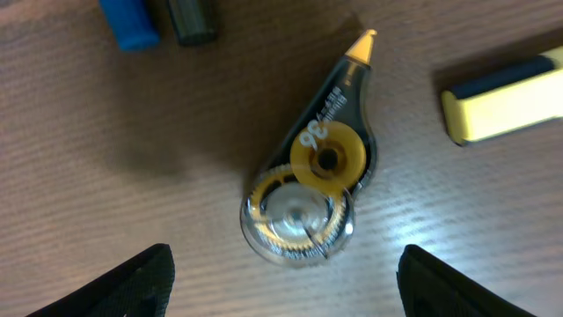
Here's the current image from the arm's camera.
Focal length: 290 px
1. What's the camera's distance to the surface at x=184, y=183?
Close to 0.130 metres.
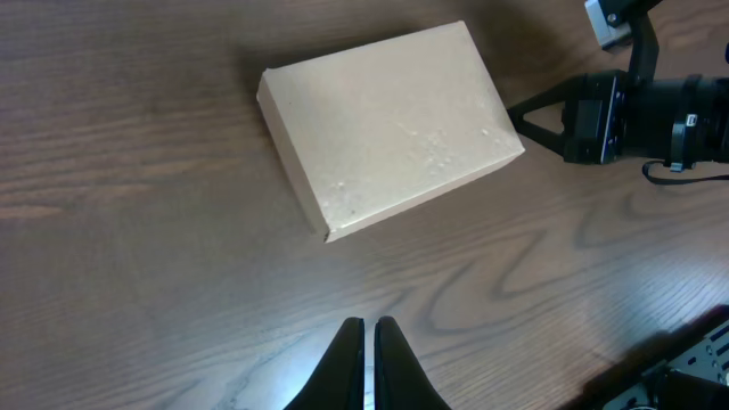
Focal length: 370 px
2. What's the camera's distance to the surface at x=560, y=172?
Close to 0.478 metres.
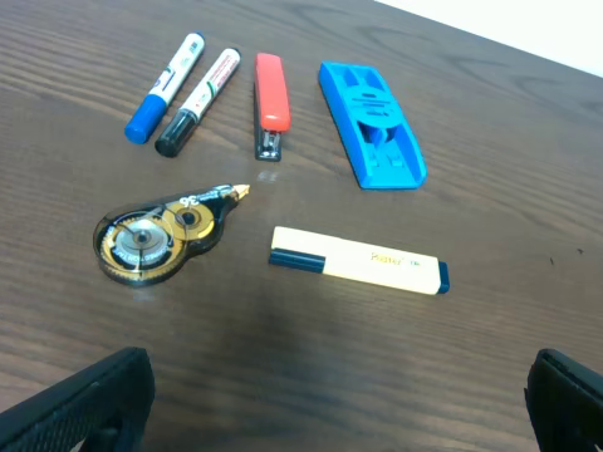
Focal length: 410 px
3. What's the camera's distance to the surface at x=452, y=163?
Close to 0.353 metres.
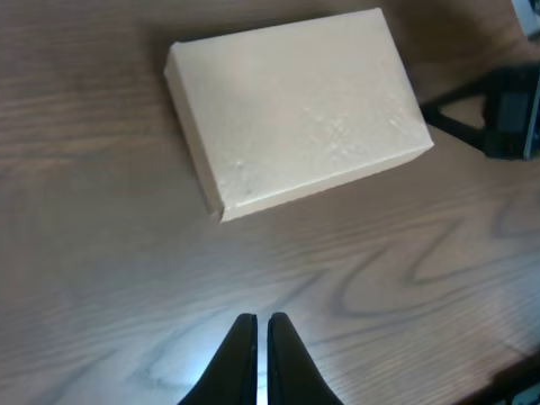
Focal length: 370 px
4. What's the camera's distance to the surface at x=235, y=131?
Close to 0.280 metres.
